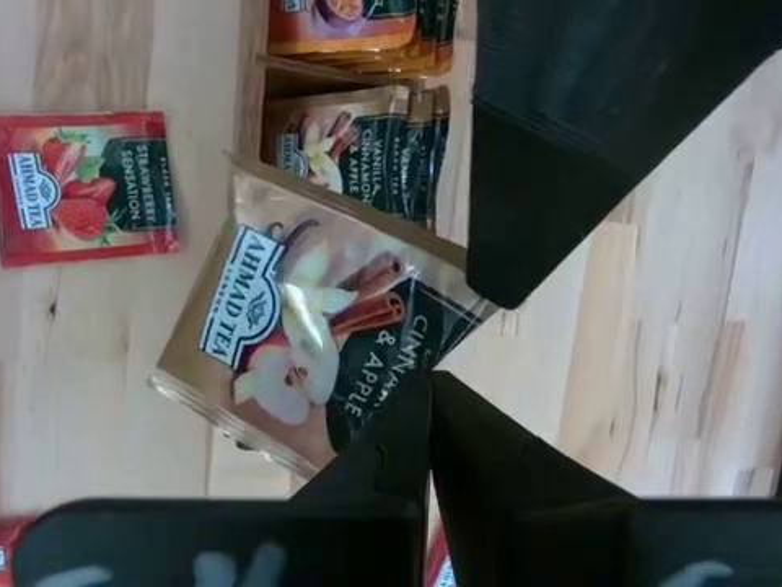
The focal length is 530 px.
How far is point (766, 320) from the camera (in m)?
0.394
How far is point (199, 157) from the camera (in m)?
0.255
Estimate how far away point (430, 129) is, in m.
0.221
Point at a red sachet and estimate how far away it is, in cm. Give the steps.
Location: (79, 173)
Opposite edges: (69, 114), (83, 258)
Size in pixels = √((83 − 69)² + (258 − 114)²) = 145 px
Physical size ≈ 6.4 cm
Distance from the camera = focal length × physical size ÷ size in pixels = 530 × 6.4 ÷ 145 = 23.4 cm
